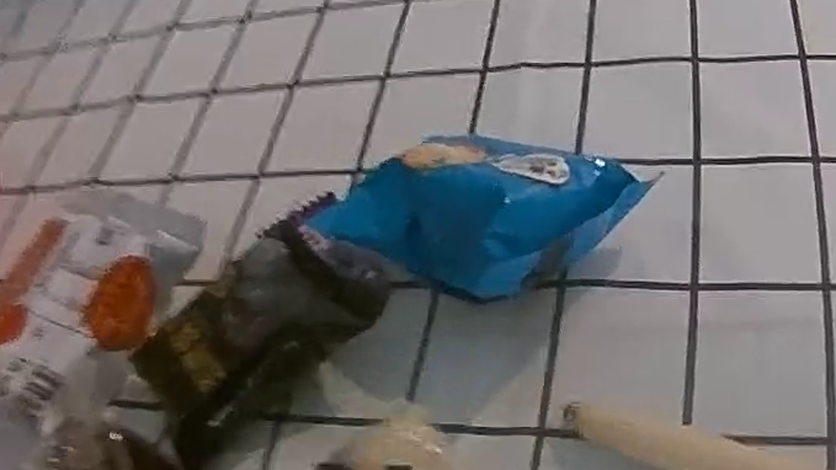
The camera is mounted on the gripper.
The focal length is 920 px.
From the camera's perspective, is 'to the right of the blue foil pouch' a wrong description of where the black packet seen at (297, 295) is? yes
Suppose the image is rotated so its right edge becomes the top edge. Would the blue foil pouch be below or above the black packet seen at (297, 295)? above
